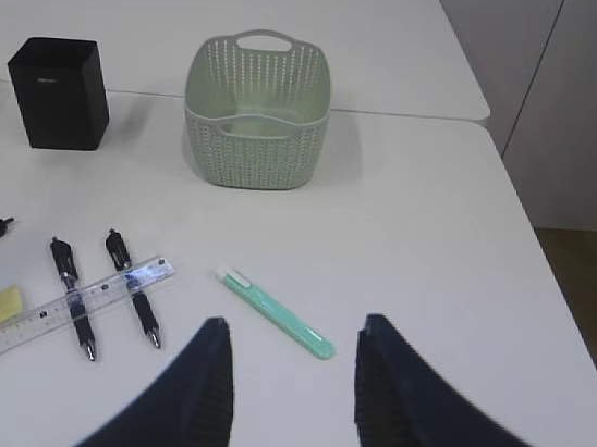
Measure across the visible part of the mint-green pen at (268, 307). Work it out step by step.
Actual size: about 12.7 cm
Edge pixels: (219, 269), (332, 356)
Apparent size = sqrt((332 - 219)^2 + (356 - 269)^2) = 143 px
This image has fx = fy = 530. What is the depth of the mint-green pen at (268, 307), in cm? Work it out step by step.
Depth = focal length * actual size / apparent size = 530 * 12.7 / 143 = 47.1 cm
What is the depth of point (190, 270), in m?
0.491
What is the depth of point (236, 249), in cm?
51.4
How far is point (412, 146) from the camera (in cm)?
67.5
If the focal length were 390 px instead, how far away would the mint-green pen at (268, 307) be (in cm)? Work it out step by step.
Depth = focal length * actual size / apparent size = 390 * 12.7 / 143 = 34.6 cm
